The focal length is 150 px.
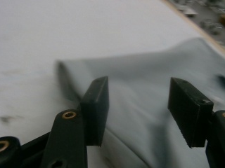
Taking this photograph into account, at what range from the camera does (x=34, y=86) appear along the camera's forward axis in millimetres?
153

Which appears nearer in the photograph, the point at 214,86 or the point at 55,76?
the point at 55,76

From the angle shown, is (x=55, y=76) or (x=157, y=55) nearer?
(x=55, y=76)

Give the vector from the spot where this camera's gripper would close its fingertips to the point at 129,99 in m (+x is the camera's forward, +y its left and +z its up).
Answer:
(0.071, -0.002, -0.012)

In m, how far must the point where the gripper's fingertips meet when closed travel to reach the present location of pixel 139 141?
0.065

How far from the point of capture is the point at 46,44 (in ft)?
0.635

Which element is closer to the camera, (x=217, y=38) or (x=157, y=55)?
(x=157, y=55)

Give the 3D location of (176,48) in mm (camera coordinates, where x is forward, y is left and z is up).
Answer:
(310, -134, 74)

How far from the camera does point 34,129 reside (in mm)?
129

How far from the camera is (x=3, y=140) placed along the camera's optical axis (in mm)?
59

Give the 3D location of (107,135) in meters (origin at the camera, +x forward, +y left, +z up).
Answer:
(0.140, 0.004, -0.047)

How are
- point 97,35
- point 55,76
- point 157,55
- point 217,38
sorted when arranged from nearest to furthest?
point 55,76 → point 97,35 → point 157,55 → point 217,38

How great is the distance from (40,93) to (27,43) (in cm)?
7.2

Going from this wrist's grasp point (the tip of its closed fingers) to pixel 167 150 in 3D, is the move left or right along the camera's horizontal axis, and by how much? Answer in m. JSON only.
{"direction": "right", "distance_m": 0.038}

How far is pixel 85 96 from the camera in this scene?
7.9cm

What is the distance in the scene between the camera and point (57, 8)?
9.91 inches

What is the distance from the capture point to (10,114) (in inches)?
5.14

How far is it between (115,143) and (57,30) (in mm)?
170

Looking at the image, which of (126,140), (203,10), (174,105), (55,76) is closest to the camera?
(174,105)

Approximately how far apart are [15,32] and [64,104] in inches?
4.46

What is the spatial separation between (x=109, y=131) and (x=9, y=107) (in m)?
0.088

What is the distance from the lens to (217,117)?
2.52 inches

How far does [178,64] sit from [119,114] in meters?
0.172

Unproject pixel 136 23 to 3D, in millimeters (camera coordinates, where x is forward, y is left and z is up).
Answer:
(320, -52, 129)

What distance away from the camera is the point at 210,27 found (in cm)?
291.9

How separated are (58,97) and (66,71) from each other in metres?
0.036

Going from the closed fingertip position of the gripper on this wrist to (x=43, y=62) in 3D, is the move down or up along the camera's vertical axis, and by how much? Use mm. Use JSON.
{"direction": "up", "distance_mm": 31}
